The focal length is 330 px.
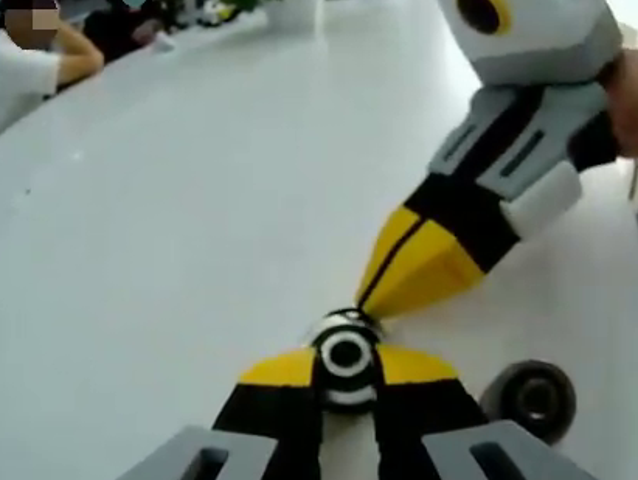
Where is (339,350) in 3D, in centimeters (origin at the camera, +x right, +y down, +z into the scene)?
(0.8, 4.5, 12.9)

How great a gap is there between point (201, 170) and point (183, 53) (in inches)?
22.71

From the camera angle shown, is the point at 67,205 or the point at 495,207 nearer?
the point at 495,207

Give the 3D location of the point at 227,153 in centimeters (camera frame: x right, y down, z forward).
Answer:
(-8.4, -7.7, 28.4)

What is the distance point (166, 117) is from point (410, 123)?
0.973 ft

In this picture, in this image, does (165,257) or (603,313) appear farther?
(165,257)

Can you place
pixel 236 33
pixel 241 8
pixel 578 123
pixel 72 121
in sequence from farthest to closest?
pixel 236 33
pixel 241 8
pixel 72 121
pixel 578 123

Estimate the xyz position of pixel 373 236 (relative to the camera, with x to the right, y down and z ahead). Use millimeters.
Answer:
(33, -2, 197)

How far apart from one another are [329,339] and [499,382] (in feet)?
0.24

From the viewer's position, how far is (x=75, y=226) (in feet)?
0.78

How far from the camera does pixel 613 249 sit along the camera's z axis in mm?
159

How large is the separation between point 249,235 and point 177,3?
9.106ft

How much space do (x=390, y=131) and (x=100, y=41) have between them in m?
2.06

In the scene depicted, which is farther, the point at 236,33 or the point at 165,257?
the point at 236,33

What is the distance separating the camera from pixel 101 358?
0.15 m

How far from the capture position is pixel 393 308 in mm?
131

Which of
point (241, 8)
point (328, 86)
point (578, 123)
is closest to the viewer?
point (578, 123)

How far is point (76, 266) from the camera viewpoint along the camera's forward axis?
0.667 ft

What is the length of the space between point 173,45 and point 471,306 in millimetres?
929

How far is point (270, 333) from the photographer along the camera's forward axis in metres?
0.16

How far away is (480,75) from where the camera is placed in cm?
14.0

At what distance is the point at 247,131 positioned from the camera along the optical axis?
310 millimetres

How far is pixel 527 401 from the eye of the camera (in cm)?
9.9
